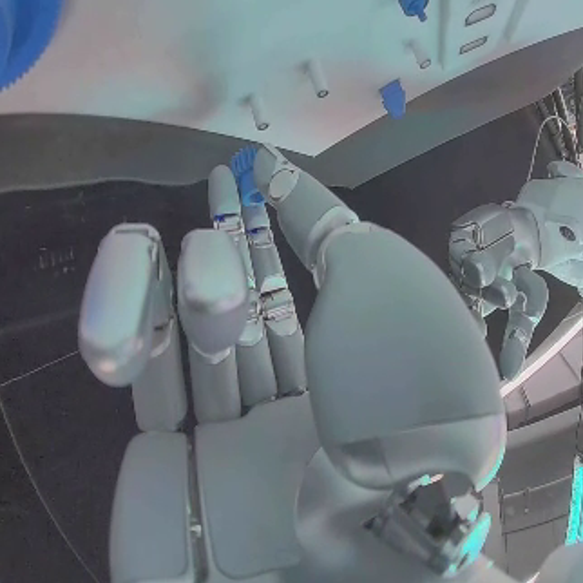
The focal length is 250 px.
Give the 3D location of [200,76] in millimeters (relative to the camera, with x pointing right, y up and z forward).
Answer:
(-50, 86, 101)

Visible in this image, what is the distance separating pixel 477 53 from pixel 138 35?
23.7cm

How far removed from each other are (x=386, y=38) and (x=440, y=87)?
5.57 inches

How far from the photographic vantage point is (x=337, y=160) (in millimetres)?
347

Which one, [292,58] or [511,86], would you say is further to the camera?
[511,86]

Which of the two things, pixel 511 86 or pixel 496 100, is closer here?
pixel 511 86

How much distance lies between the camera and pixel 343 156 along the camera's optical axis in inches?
13.39

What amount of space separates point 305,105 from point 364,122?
4.08 inches

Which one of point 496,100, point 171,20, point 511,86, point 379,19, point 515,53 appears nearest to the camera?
point 171,20

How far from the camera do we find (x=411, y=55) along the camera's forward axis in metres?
0.131

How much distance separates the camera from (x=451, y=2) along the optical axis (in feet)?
0.243

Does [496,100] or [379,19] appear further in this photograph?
[496,100]

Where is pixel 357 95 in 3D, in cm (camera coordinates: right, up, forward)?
(5.4, 13.4, 17.4)

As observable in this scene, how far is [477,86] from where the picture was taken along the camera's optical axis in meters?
0.203

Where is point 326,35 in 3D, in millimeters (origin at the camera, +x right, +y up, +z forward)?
(16, 109, 100)

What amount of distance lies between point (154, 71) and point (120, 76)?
0.054 feet

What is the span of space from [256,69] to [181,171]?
11.7cm

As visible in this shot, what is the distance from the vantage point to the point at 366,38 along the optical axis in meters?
0.108

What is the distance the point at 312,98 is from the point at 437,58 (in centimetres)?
11.3

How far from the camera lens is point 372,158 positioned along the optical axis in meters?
0.414

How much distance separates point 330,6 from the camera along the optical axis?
81mm

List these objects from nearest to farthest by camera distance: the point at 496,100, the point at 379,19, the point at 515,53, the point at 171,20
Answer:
the point at 171,20
the point at 379,19
the point at 515,53
the point at 496,100

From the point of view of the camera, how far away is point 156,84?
9.3 centimetres
